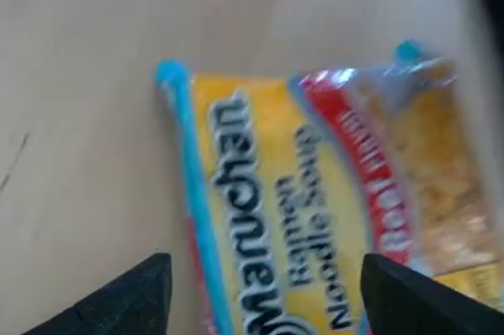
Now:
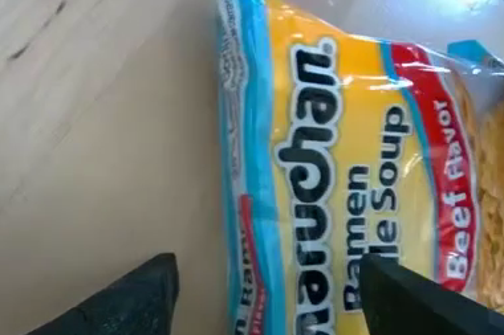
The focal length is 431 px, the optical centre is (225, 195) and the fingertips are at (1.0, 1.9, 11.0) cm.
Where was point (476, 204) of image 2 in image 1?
[404, 185]
